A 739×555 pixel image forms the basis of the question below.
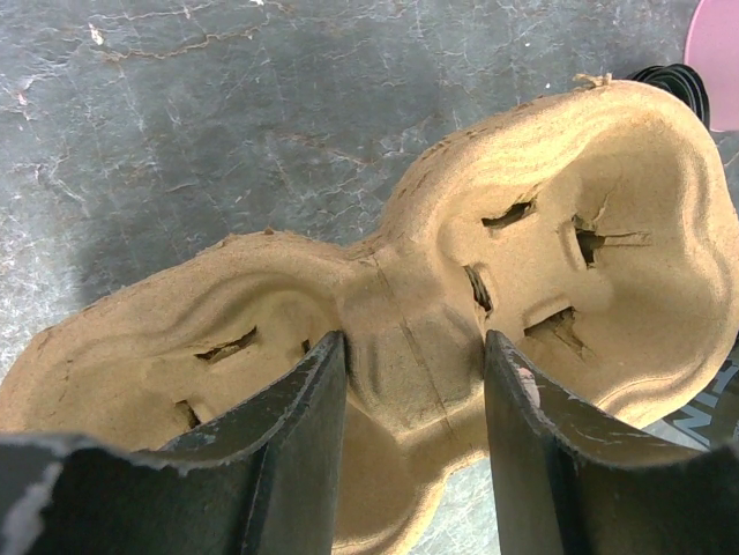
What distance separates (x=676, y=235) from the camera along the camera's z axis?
0.147m

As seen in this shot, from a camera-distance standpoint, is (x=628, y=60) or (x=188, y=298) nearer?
(x=188, y=298)

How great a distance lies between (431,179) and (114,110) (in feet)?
0.428

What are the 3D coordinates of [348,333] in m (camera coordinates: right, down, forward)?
(-0.006, 0.016, 0.141)

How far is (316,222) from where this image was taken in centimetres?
23.5

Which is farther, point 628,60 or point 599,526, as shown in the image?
point 628,60

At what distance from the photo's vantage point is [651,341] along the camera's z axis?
0.527ft

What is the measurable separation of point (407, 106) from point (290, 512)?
0.201m

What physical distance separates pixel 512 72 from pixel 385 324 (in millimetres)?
188

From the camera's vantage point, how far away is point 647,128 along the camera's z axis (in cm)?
13.8

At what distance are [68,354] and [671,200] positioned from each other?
0.571 ft

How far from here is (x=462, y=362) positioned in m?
0.141

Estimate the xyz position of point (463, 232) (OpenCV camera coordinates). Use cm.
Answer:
(3.2, -1.5, 16.8)

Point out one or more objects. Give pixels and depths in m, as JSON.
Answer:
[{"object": "brown pulp carrier", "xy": [606, 172], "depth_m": 0.161}]

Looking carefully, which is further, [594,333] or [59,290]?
[59,290]

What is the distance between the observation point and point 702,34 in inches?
12.00

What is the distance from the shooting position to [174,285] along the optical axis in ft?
0.447

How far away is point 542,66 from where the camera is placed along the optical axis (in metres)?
0.268
